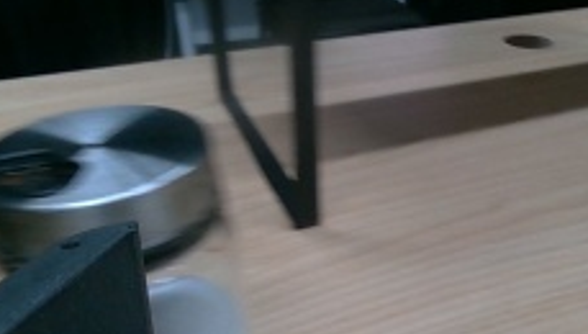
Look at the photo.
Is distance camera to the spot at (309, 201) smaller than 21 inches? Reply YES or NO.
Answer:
YES
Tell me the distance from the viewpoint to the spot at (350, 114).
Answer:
The distance between the lens and the spot at (350, 114) is 18.5 inches.
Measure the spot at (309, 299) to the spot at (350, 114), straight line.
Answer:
Measured in 3D, the distance from the spot at (309, 299) to the spot at (350, 114) is 9.1 inches.
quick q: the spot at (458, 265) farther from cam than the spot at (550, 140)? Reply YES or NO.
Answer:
NO
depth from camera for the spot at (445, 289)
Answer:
The spot at (445, 289) sits 10.6 inches from the camera.
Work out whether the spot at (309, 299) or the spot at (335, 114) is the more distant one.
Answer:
Of the spot at (309, 299) and the spot at (335, 114), the one with the larger depth is the spot at (335, 114).
